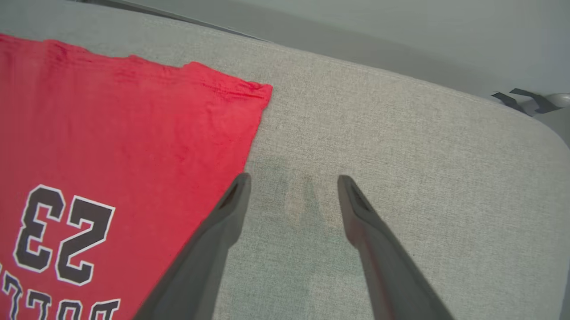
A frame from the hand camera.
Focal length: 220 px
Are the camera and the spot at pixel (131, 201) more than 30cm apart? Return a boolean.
false
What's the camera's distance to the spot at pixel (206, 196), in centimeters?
20.0
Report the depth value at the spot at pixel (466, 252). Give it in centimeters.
21.3
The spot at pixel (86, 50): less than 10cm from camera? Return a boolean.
false
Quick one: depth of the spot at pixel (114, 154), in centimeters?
20.0
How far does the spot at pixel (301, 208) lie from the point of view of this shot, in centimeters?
20.6
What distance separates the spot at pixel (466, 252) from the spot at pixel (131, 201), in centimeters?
32.6
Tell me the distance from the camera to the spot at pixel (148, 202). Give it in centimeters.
19.7
